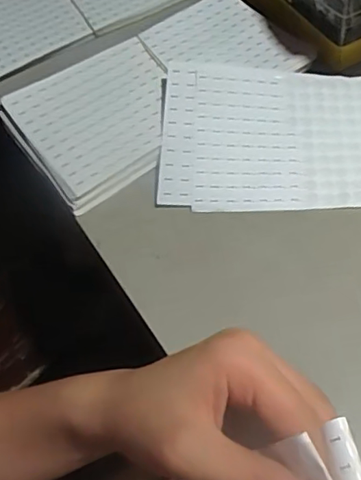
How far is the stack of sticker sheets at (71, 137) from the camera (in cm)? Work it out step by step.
Edges: (32, 160), (163, 71)
Actual size ~ 12.7 cm
Size in pixels = sqrt((163 - 32)**2 + (160 - 71)**2) = 158 px
Focal length ~ 540 px
Distance from the camera = focal length * actual size / size in pixels = 540 * 12.7 / 158 = 43.4 cm
